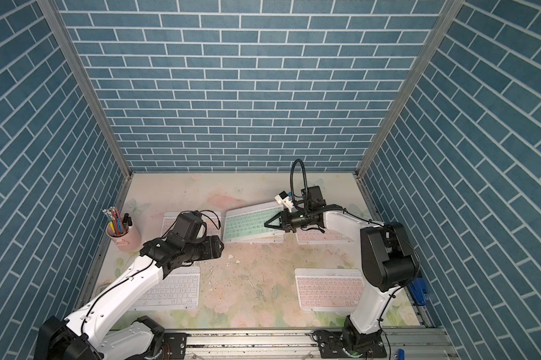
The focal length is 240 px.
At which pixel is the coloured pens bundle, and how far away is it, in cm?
(119, 227), 88.4 cm
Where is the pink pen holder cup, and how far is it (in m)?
(130, 242), 0.908 m
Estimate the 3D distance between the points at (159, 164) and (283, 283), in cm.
82.0
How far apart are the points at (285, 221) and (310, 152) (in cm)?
50.1
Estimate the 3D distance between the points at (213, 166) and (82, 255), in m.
0.68
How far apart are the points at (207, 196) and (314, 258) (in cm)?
54.2
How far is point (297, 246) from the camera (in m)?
0.98
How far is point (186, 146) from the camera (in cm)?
115.0
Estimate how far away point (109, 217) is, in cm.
86.5
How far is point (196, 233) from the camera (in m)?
0.63
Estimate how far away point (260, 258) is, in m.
0.95
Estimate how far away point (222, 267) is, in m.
0.92
